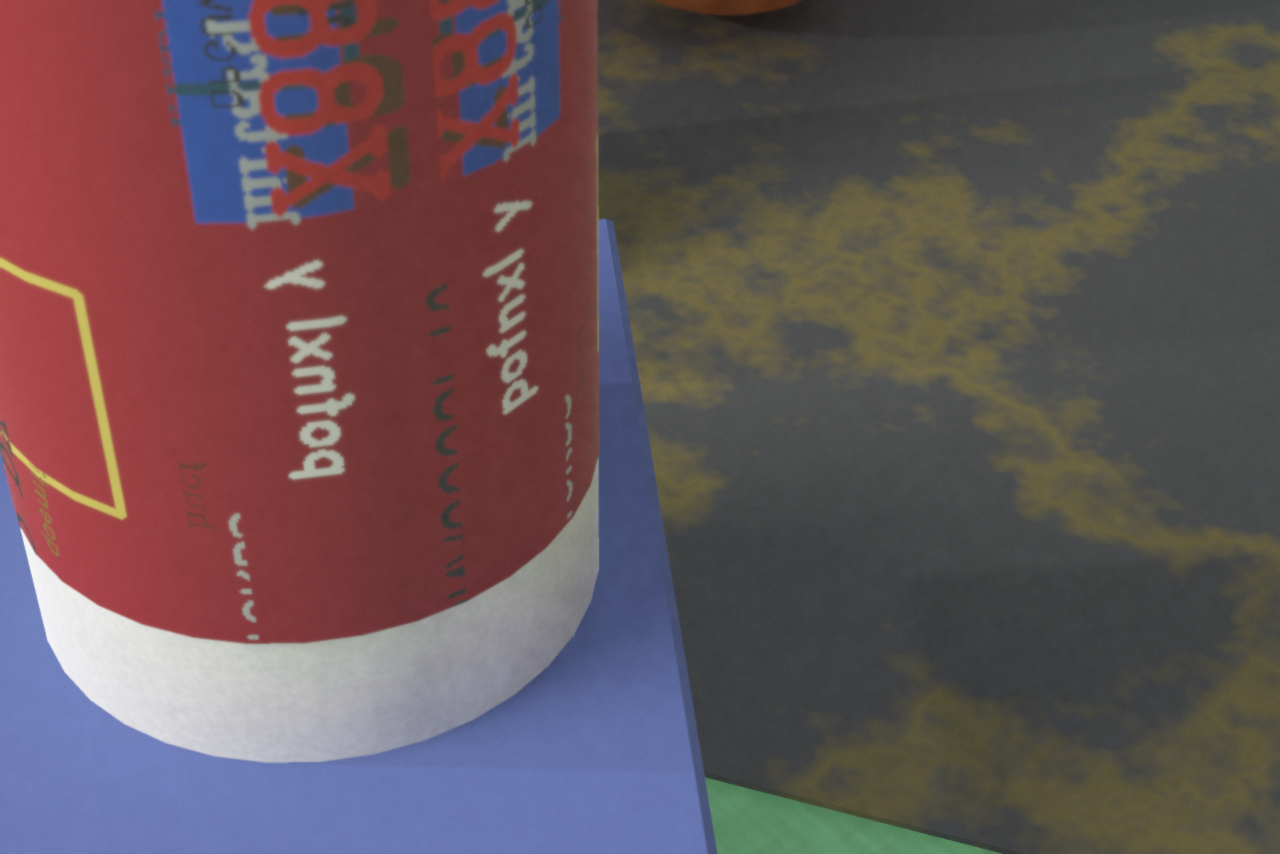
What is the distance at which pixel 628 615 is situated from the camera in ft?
0.643

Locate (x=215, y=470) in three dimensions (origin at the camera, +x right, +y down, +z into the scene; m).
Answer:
(-0.034, 0.003, 0.159)

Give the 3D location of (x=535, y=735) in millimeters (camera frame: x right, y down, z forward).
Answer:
(-10, 28, 184)

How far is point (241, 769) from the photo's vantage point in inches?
7.09

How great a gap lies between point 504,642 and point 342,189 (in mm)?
53

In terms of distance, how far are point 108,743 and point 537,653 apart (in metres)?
0.040

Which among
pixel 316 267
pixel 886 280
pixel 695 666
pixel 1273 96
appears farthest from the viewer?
pixel 1273 96

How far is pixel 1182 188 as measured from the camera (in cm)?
38.0

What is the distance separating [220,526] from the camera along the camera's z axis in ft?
0.535

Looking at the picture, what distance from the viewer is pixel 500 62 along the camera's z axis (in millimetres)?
148

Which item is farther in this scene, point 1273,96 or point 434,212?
point 1273,96

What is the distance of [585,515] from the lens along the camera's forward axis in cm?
18.9

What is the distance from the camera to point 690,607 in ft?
0.947

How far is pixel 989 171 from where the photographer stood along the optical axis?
0.384 meters

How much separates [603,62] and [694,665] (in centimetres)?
17.6

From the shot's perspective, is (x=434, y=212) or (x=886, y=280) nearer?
(x=434, y=212)

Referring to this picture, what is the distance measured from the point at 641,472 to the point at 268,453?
62mm

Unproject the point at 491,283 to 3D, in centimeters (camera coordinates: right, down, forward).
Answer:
(-1.2, -1.1, 15.8)

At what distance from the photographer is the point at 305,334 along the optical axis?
152mm

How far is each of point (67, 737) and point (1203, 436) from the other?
0.656 ft

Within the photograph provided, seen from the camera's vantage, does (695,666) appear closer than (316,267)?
No

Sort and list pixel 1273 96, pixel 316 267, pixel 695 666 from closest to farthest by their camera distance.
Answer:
pixel 316 267 → pixel 695 666 → pixel 1273 96

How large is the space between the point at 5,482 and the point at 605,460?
6.3 cm
